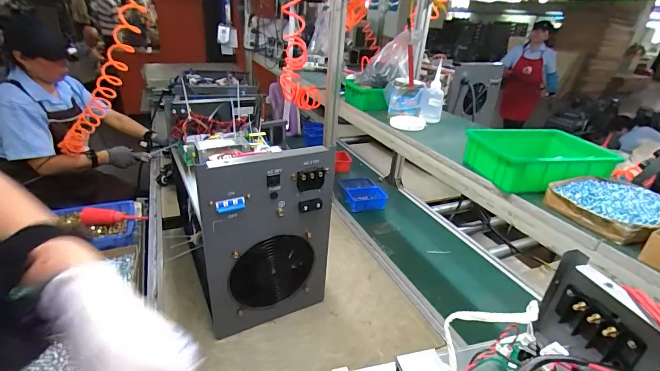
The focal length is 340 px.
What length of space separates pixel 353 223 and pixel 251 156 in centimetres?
71.0

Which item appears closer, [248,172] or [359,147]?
[248,172]

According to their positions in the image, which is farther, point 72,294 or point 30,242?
point 30,242

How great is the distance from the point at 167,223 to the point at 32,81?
2.872 ft

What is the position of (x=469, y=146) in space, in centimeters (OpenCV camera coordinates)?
(30.1, -8.4, 74.1)

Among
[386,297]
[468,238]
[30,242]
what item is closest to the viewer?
[30,242]

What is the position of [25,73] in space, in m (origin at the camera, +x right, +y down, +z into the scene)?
(-1.240, -0.456, 1.401)

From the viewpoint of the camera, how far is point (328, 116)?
4.702 ft

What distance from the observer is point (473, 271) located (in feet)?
3.496

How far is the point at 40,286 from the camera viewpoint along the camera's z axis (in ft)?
0.755

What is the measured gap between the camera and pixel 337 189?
1533 mm

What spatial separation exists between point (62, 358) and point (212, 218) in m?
0.417

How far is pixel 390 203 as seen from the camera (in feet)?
4.633

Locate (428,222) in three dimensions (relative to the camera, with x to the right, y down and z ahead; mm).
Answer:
(379, 141, 1320)

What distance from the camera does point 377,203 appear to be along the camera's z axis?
1365mm

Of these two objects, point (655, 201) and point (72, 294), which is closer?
point (72, 294)

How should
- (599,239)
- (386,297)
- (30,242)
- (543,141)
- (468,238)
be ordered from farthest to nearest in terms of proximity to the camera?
(468,238) → (386,297) → (543,141) → (599,239) → (30,242)

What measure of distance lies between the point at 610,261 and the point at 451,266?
1.986 ft

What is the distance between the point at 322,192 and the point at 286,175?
0.101 metres

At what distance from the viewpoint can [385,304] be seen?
92.2cm

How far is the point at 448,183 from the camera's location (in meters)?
1.570

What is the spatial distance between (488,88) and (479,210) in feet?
1.889

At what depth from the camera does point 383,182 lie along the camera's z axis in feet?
5.176
